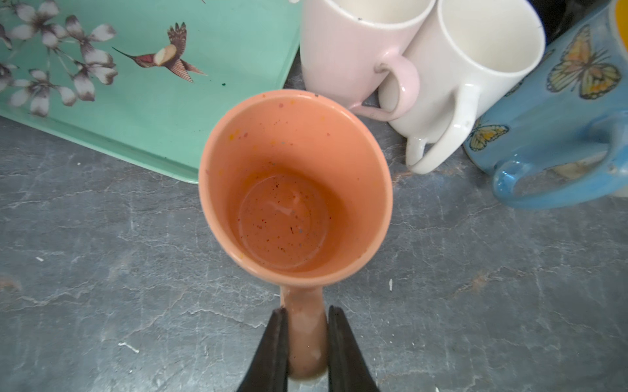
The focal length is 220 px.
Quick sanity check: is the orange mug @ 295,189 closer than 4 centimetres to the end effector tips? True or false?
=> false
